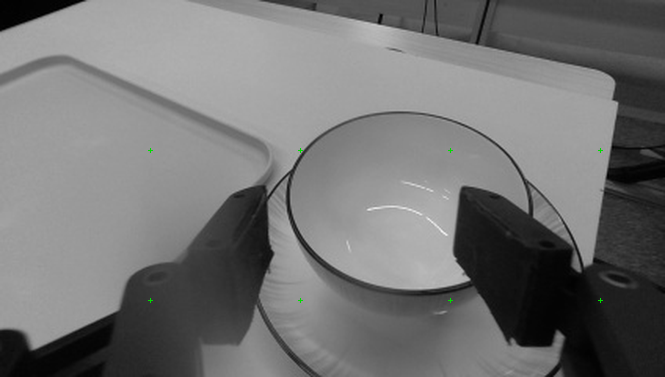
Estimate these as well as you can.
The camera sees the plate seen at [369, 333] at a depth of 181 millimetres.
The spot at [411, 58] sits 395 millimetres from the camera.
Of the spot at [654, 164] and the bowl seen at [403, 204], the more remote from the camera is the spot at [654, 164].
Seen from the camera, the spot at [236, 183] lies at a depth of 269 millimetres.
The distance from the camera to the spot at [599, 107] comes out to 318 millimetres.
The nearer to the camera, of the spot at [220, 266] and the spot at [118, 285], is the spot at [220, 266].
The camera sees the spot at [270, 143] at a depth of 306 millimetres.
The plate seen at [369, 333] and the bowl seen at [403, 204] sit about 77 millimetres from each other.
